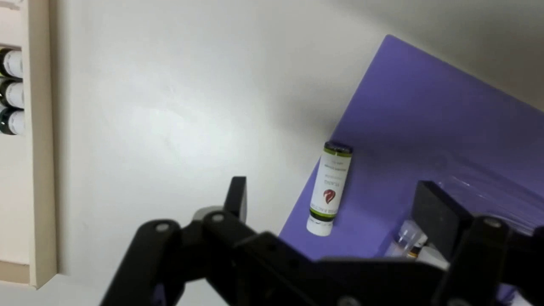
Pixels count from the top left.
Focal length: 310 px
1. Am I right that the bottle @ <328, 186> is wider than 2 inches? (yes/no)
No.
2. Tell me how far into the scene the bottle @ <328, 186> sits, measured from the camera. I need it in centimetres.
25.4
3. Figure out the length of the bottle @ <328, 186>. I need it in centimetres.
8.2
